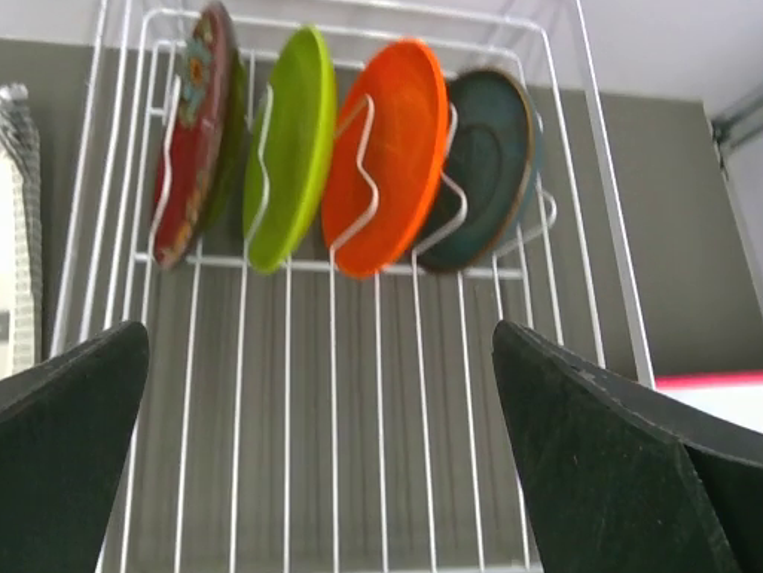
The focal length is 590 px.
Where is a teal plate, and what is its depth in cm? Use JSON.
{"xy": [493, 154], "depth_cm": 34.4}
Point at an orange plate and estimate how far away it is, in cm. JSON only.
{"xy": [403, 82], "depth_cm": 34.0}
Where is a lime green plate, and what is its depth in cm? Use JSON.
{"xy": [298, 149], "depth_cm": 31.6}
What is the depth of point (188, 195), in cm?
32.8
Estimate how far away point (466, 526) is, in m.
0.37
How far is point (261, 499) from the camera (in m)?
0.36
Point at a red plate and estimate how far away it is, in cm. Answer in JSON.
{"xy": [208, 55], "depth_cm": 31.9}
